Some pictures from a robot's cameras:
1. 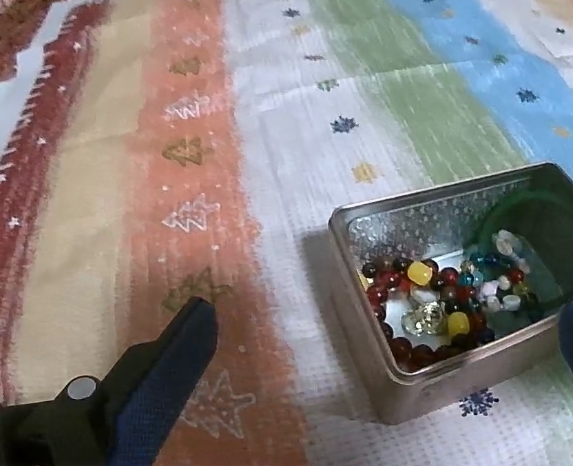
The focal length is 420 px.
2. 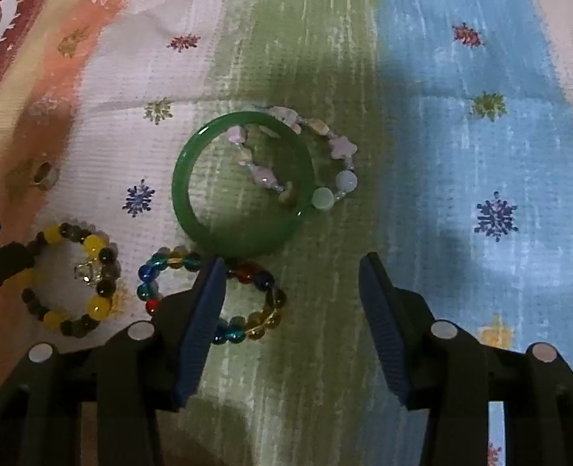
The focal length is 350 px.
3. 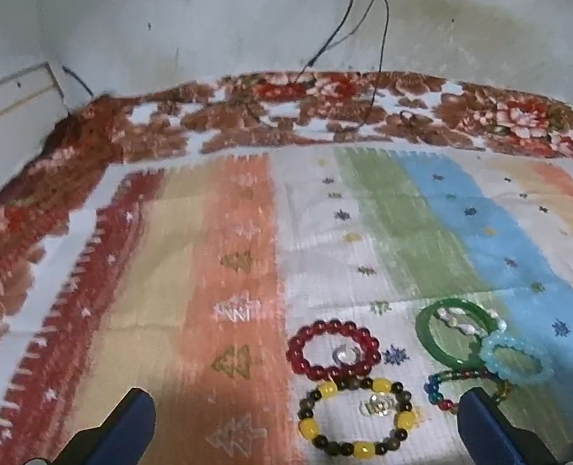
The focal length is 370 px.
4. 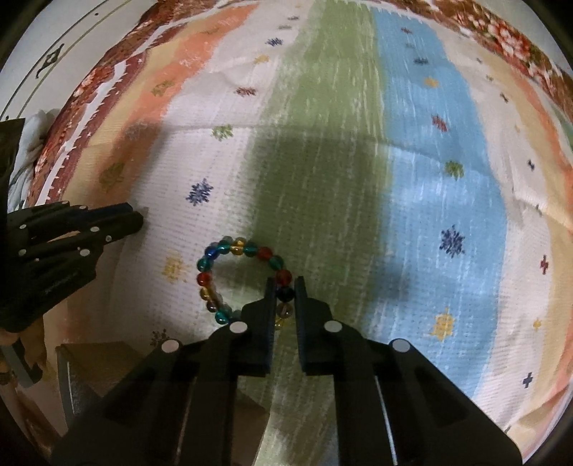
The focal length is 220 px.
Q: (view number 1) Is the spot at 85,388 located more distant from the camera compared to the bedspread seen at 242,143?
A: no
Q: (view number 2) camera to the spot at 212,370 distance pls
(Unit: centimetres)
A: roughly 16.4 centimeters
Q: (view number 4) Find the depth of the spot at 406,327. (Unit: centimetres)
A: roughly 11.5 centimeters
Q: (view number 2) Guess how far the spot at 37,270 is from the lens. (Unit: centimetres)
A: roughly 19.7 centimeters
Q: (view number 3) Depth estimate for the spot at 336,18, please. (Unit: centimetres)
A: roughly 93.9 centimeters
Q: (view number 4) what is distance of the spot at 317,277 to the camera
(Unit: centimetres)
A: roughly 13.2 centimeters
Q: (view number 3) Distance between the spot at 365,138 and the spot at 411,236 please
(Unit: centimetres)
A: roughly 36.3 centimeters
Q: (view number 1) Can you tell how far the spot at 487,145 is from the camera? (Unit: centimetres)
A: roughly 31.8 centimeters
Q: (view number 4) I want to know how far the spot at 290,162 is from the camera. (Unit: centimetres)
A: roughly 15.4 centimeters
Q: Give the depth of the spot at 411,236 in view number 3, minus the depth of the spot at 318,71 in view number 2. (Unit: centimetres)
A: 25.7 centimeters
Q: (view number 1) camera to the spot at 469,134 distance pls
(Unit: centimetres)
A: roughly 32.8 centimeters
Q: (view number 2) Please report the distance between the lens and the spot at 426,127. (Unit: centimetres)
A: roughly 16.4 centimeters
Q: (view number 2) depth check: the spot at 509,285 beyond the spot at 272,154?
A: no
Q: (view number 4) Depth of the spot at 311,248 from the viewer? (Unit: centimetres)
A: roughly 13.7 centimeters
